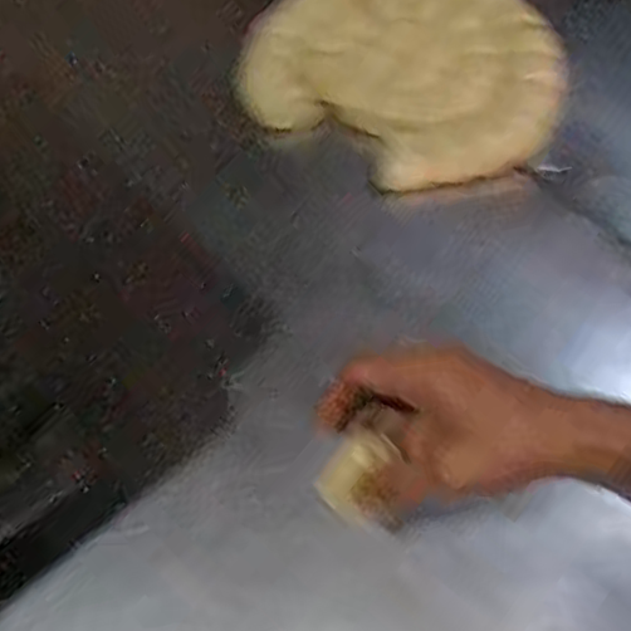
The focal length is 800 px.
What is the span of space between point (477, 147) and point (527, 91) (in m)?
0.067

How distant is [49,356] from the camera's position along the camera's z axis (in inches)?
20.97

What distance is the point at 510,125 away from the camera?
2.385 feet

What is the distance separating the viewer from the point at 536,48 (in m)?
0.730

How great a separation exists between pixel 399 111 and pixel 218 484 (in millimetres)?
378

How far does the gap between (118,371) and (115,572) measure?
128 millimetres

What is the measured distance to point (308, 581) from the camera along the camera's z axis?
50.8 cm

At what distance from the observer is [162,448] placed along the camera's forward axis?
539 mm

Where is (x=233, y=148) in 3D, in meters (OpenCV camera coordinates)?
(-0.069, -0.139, 0.669)

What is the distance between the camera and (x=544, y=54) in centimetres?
72.0

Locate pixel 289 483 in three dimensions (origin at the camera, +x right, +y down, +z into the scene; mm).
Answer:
(-17, 109, 526)

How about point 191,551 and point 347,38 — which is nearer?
point 191,551

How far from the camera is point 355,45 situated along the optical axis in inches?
29.94

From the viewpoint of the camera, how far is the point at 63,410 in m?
0.535

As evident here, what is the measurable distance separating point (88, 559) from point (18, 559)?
45 millimetres

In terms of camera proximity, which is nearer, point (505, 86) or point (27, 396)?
point (27, 396)

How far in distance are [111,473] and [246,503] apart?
0.304ft

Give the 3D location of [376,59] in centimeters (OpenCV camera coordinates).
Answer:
(5.8, -24.4, 76.1)

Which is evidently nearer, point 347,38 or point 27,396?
point 27,396

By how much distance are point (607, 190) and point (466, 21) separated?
0.705ft

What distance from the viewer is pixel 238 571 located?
515 mm
